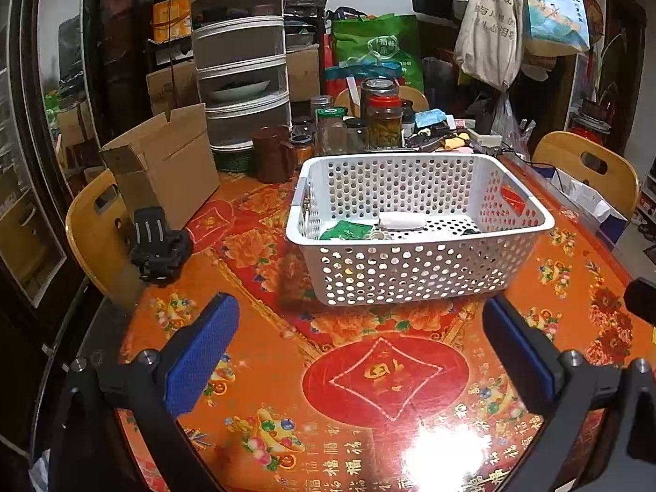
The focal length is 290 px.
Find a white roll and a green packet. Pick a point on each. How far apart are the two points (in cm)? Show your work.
White roll: pixel (402, 220), depth ≈ 46.6 cm
Green packet: pixel (343, 230), depth ≈ 45.6 cm
Difference across the image ≈ 9.7 cm
Depth difference = 46.6 - 45.6 = 1.0 cm
Total distance = √(difference across the image² + depth difference²) = √(9.7² + 1.0²) = 9.8 cm
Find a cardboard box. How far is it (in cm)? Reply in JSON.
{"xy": [165, 168], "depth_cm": 42.3}
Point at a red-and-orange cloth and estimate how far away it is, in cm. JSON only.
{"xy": [383, 379], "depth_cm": 27.1}
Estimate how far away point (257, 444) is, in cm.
20.0
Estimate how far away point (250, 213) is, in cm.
53.3
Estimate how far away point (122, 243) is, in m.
0.504
